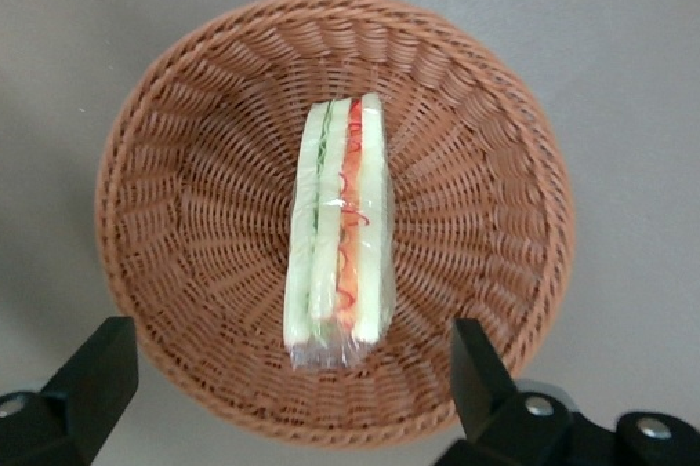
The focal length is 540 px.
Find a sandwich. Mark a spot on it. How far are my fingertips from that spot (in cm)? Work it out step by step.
Where the fingertips would meet: at (298, 325), depth ~ 16.3 cm
Sandwich: at (337, 232), depth ~ 28.1 cm
Ahead = object depth - fingertip depth = 28.1 - 16.3 = 11.8 cm
Right of the fingertips ~ 1.2 cm
Down from the fingertips ~ -1.2 cm
Total distance = sqrt(ahead**2 + right**2 + down**2) = sqrt(11.8**2 + 1.2**2 + (-1.2)**2) = 11.9 cm
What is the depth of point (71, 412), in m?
0.11
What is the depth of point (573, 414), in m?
0.11
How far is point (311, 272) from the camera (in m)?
0.27
